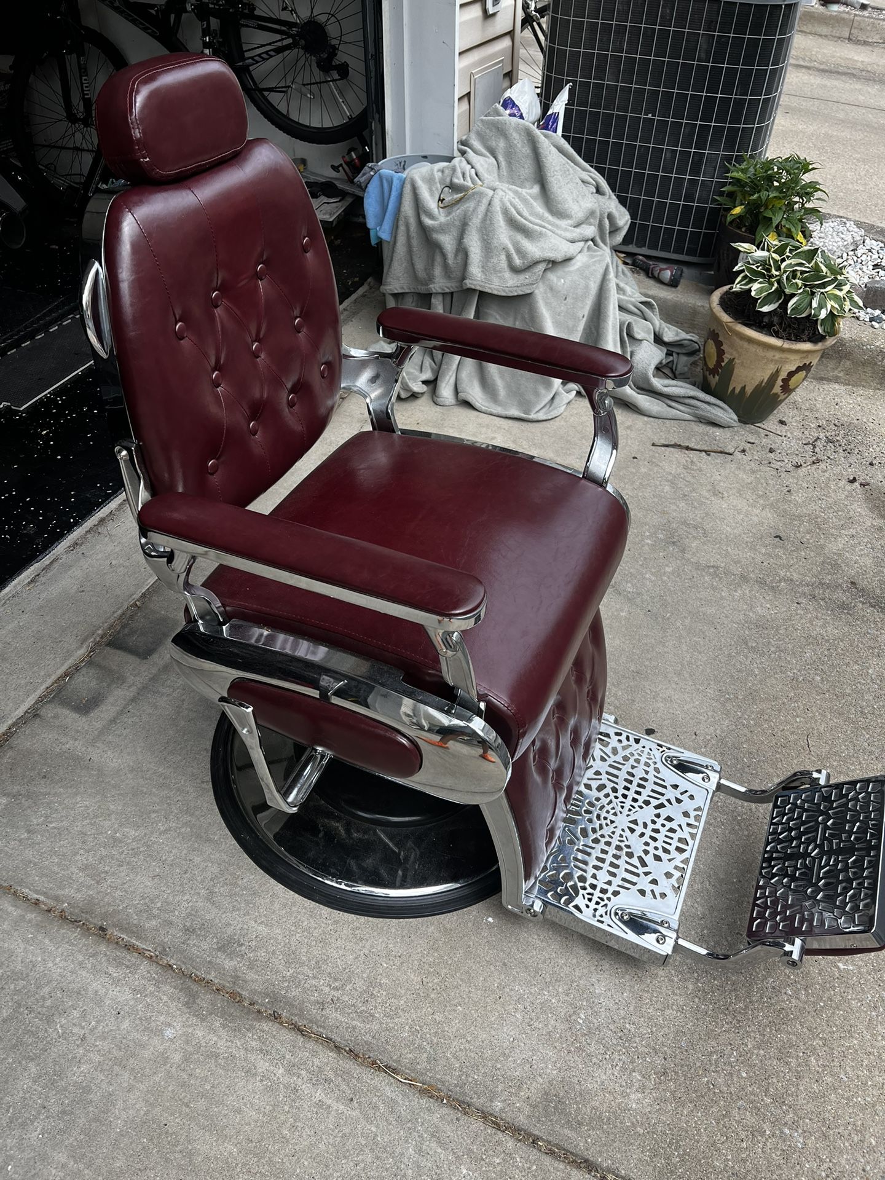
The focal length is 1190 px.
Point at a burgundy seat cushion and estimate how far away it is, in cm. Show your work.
Pixel: (461, 531)
Edge pixels: (274, 514), (603, 591)
Apparent size = √((603 − 274)² + (591 − 514)²) = 338 px
Real size ≈ 54.4 cm
Depth = focal length × real size / apparent size = 1190 × 54.4 / 338 = 191.5 cm
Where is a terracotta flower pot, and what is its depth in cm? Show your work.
Pixel: (753, 365)
Edge pixels: (705, 341), (798, 387)
Apparent size = √((798 − 705)² + (387 − 341)²) = 104 px
Real size ≈ 27.0 cm
Depth = focal length × real size / apparent size = 1190 × 27.0 / 104 = 308.9 cm
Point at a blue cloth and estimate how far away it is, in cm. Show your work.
Pixel: (383, 203)
Edge pixels: (377, 243), (388, 169)
Apparent size = √((388 − 377)² + (243 − 169)²) = 75 px
Real size ≈ 19.7 cm
Depth = focal length × real size / apparent size = 1190 × 19.7 / 75 = 312.6 cm
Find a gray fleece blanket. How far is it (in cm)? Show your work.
Pixel: (530, 273)
Edge pixels: (428, 166), (724, 425)
Apparent size = √((724 − 428)² + (425 − 166)²) = 393 px
Real size ≈ 104.9 cm
Depth = focal length × real size / apparent size = 1190 × 104.9 / 393 = 317.6 cm
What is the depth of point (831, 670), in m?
2.464
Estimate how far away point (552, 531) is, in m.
1.947
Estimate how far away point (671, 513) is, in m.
2.868
